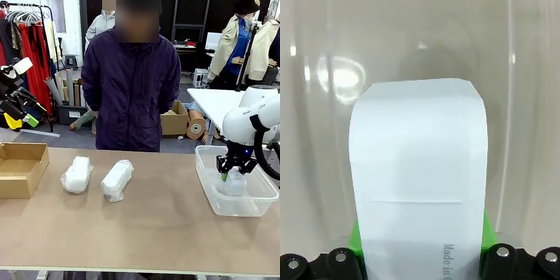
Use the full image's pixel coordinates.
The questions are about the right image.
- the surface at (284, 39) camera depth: 19.0 centimetres
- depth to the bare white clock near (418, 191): 10.1 centimetres
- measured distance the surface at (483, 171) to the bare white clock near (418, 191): 2.2 centimetres
